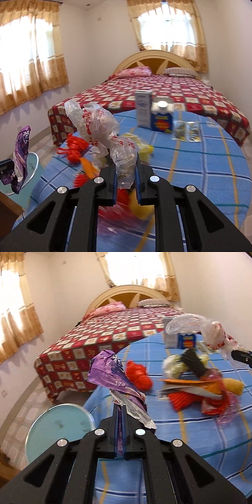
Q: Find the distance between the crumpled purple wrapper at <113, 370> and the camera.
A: 143 mm
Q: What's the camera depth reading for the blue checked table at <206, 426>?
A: 175 mm
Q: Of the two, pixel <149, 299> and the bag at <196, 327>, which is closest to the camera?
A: the bag at <196, 327>
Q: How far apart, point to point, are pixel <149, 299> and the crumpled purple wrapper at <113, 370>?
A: 2407 mm
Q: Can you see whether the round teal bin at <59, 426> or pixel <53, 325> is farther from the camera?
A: pixel <53, 325>
